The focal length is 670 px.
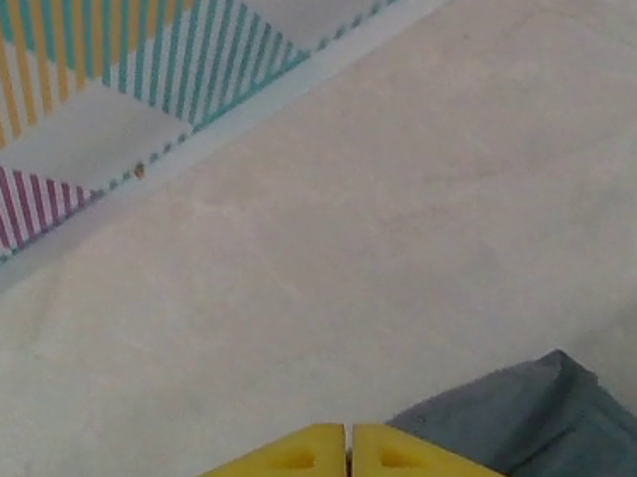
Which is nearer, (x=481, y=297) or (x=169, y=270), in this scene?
(x=481, y=297)

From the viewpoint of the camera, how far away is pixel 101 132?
0.400m

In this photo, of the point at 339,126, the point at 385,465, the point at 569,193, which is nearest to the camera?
the point at 385,465

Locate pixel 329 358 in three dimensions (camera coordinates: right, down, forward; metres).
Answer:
(0.006, 0.064, 0.362)

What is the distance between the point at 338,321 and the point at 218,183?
4.47 inches

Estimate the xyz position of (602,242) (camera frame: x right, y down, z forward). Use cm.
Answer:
(13.2, 0.2, 30.8)

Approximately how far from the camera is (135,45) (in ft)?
1.119

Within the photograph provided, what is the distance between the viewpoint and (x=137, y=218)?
42.9 cm

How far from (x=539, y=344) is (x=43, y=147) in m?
0.295

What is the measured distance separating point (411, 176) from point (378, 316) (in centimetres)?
7.5

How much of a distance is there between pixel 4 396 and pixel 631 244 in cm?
40.4

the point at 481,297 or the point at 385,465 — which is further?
the point at 481,297

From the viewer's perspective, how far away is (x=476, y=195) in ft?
1.103

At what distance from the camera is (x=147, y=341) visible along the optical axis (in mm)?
415

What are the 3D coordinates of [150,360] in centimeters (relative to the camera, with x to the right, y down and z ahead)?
(-10.2, 7.4, 41.3)

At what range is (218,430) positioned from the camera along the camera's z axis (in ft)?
1.268

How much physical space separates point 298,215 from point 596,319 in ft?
0.542

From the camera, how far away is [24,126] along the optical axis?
1.208ft

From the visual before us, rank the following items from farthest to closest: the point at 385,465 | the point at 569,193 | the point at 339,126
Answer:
the point at 339,126 → the point at 569,193 → the point at 385,465

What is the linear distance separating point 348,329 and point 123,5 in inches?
7.75

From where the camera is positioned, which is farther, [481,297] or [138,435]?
[138,435]

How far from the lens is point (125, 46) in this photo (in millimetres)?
339

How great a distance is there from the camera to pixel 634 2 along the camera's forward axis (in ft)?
1.024
